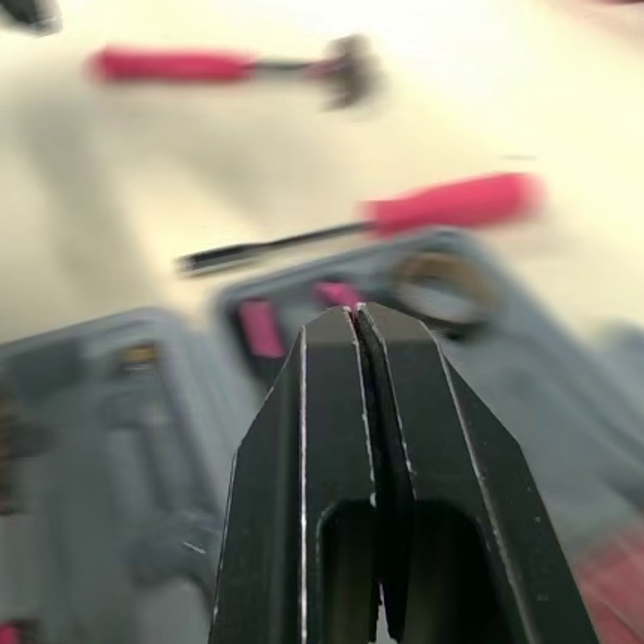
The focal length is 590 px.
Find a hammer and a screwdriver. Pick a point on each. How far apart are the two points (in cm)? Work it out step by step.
Hammer: pixel (345, 69), depth ≈ 40.0 cm
Screwdriver: pixel (481, 200), depth ≈ 27.8 cm
Difference across the image ≈ 12.1 cm
Depth difference = 40.0 - 27.8 = 12.2 cm
Total distance = sqrt(difference across the image^2 + depth difference^2) = sqrt(12.1^2 + 12.2^2) = 17.2 cm
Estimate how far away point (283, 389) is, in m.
0.071
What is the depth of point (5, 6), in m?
0.210
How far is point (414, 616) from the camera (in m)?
0.062
